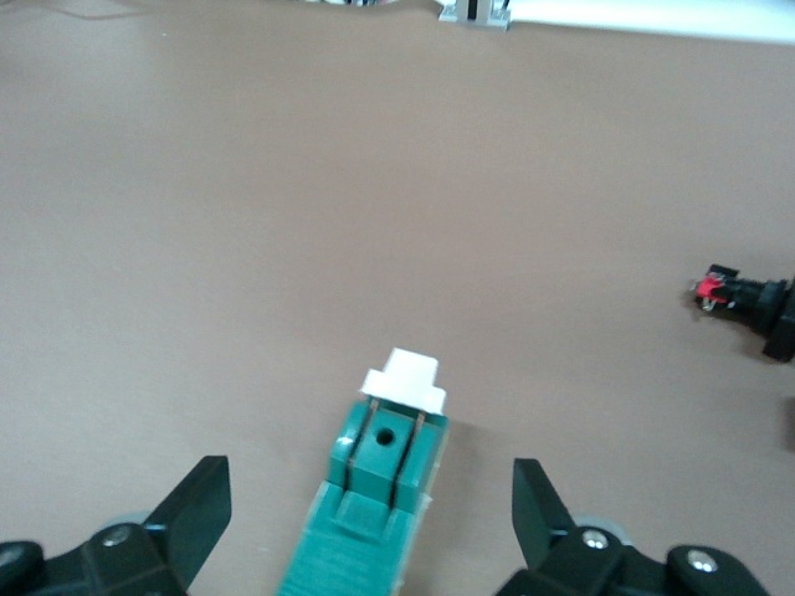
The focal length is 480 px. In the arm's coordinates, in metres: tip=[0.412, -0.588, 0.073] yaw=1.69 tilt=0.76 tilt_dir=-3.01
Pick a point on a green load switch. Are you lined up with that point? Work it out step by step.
Green load switch: pixel (370, 502)
Where the gripper would land if lowered vertically: (380, 524)
Gap right in the picture ~ -0.005 m
Gap up in the picture ~ 0.009 m
Picture right, in the arm's axes = (cos(yaw), sin(yaw)) = (cos(1.69), sin(1.69)) = (-0.119, 0.993)
Picture up, in the arm's axes = (-sin(yaw), cos(yaw)) = (-0.993, -0.119)
Move = gap right * picture right + gap up * picture up = -0.005 * (-0.119, 0.993) + 0.009 * (-0.993, -0.119) = (-0.008, -0.006) m
New position = tip + move = (0.412, -0.588) + (-0.008, -0.006) = (0.404, -0.594) m
Distance to move = sqrt((-0.008)**2 + (-0.006)**2) = 0.010 m
Lined up (within 0.02 m)? 0.010 < 0.02, so yes
